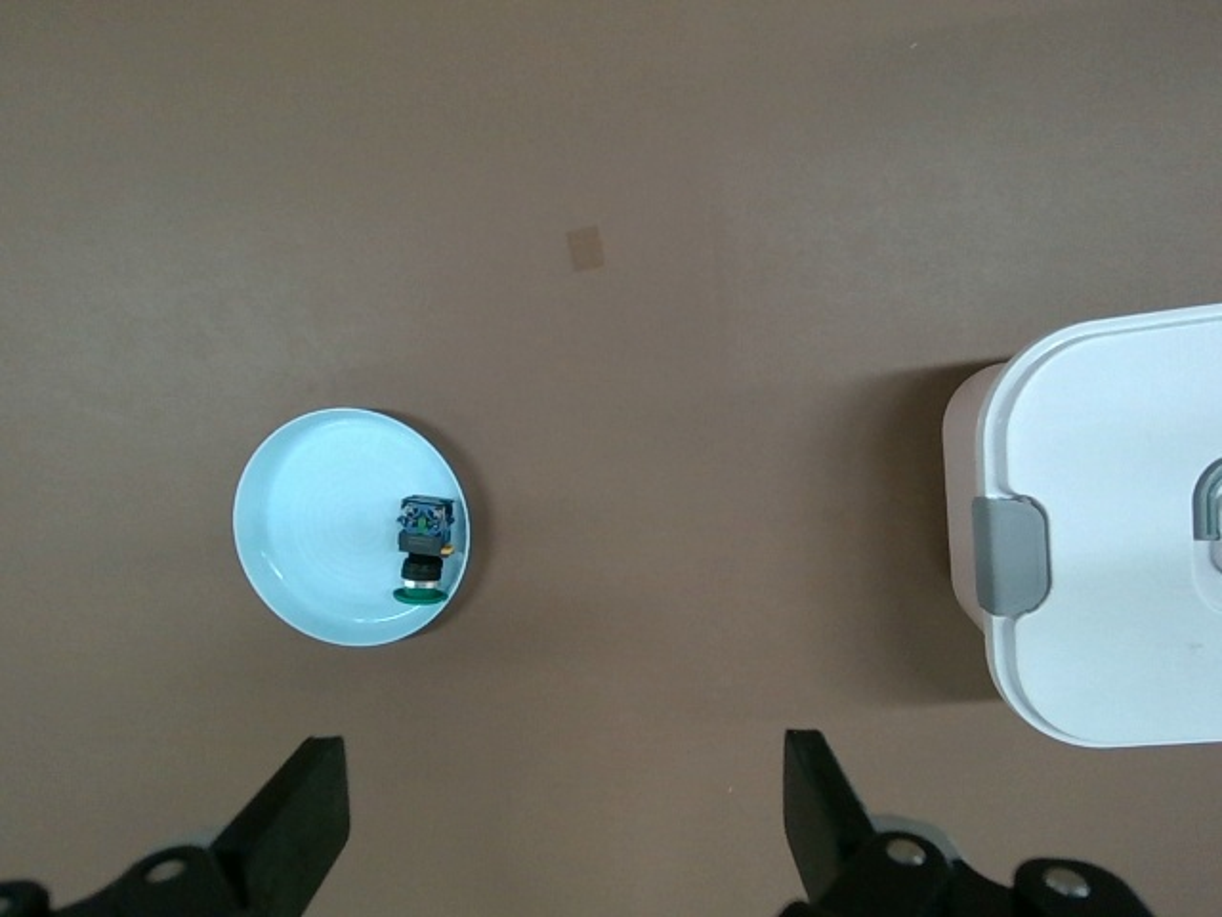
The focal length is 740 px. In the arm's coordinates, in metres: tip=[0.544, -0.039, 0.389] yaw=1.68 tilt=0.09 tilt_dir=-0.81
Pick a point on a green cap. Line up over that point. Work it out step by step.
Green cap: at (424, 545)
Going straight down, the gripper lands at: (643, 472)
Gap right in the image ≈ -0.159 m
Gap up in the image ≈ -0.048 m
Image right, in the arm's axes = (cos(yaw), sin(yaw)) = (cos(1.68), sin(1.68)) = (-0.109, 0.994)
Image up, in the arm's axes = (-sin(yaw), cos(yaw)) = (-0.994, -0.109)
Move = gap right × image right + gap up × image up = -0.159 × (-0.109, 0.994) + (-0.048) × (-0.994, -0.109) = (0.065, -0.153) m
New position = tip + move = (0.544, -0.039) + (0.065, -0.153) = (0.609, -0.192) m
Length of the move = √(0.065² + (-0.153)²) = 0.166 m
Lined up already (within 0.02 m)? 0.166 ≥ 0.02, so no
